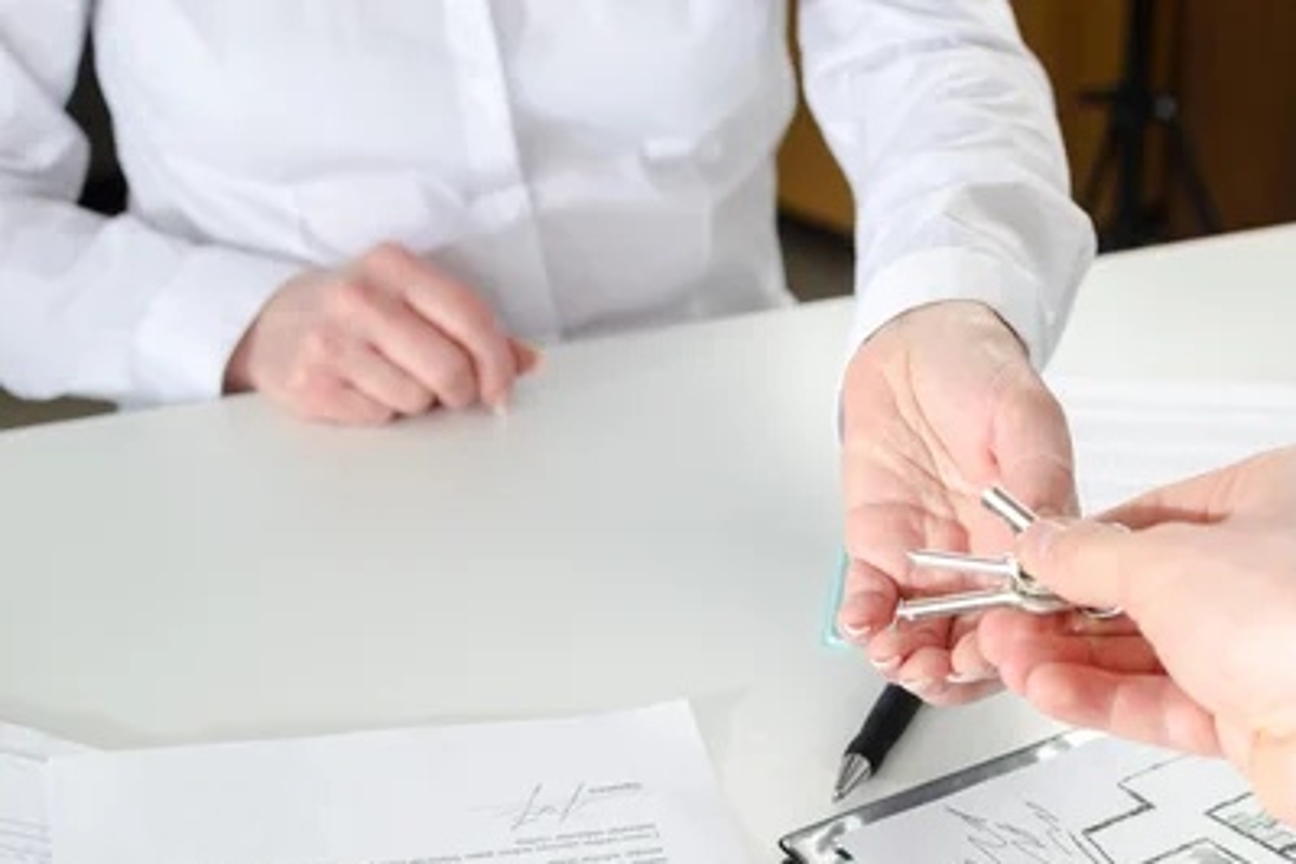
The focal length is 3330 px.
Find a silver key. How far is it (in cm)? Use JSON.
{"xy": [989, 570], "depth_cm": 105.8}
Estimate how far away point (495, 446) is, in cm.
125.1
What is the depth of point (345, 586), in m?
1.164
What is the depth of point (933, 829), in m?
1.045
